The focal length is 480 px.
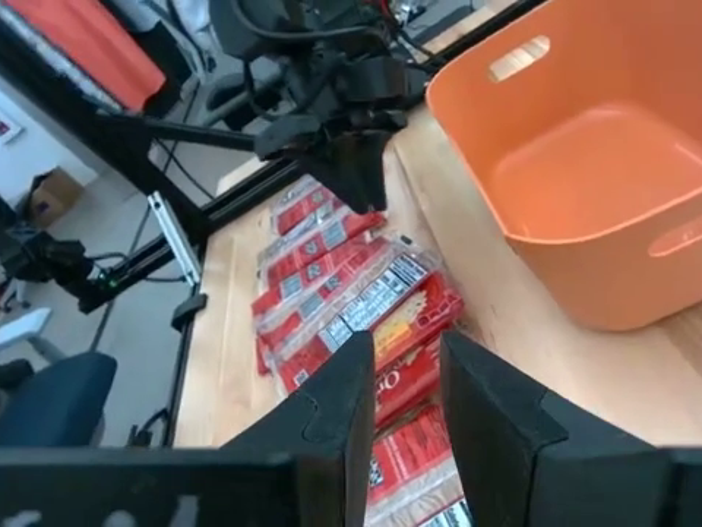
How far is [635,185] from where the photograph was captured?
37.2 cm

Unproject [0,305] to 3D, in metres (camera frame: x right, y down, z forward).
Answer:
(-2.571, 0.306, 3.524)

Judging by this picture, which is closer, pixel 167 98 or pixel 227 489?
pixel 227 489

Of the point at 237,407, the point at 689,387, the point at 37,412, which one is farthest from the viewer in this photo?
the point at 37,412

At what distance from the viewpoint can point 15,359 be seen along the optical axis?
1435 mm

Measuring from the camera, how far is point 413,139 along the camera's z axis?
622 millimetres

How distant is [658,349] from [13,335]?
5.156 ft

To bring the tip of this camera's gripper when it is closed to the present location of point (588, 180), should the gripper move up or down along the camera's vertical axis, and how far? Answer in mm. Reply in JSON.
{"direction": "up", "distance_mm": 91}

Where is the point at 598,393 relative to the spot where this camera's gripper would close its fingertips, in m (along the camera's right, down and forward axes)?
(0.143, 0.063, 0.184)

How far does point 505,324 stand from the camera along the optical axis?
363 millimetres

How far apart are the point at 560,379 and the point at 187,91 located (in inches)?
198.29

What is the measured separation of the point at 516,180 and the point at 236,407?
0.353 m

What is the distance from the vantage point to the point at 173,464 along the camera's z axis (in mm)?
35

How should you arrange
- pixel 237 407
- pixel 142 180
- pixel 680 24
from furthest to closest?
pixel 142 180 → pixel 237 407 → pixel 680 24

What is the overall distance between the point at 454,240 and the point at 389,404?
184 mm

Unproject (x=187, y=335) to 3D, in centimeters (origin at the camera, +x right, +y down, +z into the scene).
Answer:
(-20.7, 9.2, 60.6)

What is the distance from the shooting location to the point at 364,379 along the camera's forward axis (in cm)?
7.8

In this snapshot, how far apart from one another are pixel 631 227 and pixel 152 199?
2.152ft

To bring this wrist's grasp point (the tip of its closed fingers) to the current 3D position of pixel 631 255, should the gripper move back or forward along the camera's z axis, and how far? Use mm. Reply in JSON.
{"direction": "forward", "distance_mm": 125}

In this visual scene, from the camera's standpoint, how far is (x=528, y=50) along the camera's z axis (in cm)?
42.8

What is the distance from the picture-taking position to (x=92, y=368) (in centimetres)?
131.7

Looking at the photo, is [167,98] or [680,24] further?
[167,98]

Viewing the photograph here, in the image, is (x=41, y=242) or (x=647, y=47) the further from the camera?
(x=41, y=242)

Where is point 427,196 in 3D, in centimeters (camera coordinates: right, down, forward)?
(8.5, -7.4, 52.4)

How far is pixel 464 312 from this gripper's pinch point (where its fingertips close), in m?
0.295

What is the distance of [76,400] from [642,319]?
134.8cm

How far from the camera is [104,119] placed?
625 mm
